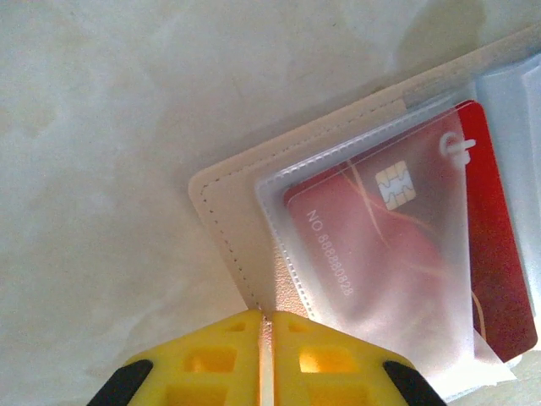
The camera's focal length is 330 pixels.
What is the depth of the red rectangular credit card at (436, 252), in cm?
9.2
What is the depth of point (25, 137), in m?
0.076
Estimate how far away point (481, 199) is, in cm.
8.9
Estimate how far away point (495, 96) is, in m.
0.088
